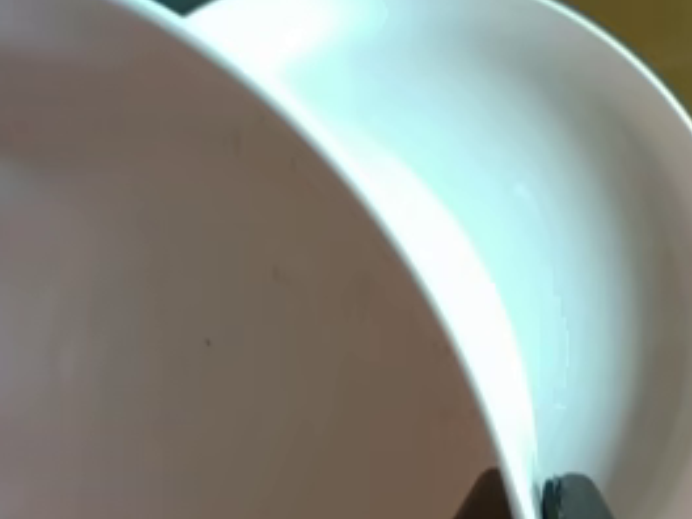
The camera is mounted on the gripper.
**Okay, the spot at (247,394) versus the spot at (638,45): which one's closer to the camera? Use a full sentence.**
Of the spot at (638,45) and the spot at (247,394), the one nearer the lens is the spot at (247,394).

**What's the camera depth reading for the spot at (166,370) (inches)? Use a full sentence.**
In camera coordinates, the spot at (166,370) has a depth of 5.6 inches.

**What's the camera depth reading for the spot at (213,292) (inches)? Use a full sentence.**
In camera coordinates, the spot at (213,292) has a depth of 5.3 inches.

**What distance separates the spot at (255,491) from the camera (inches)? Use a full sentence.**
The camera sees the spot at (255,491) at a depth of 5.6 inches.

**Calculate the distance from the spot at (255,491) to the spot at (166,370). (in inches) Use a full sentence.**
The straight-line distance between the spot at (255,491) and the spot at (166,370) is 0.9 inches.

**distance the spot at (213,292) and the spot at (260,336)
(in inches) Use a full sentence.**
Measured point to point, the spot at (213,292) and the spot at (260,336) are 0.4 inches apart.

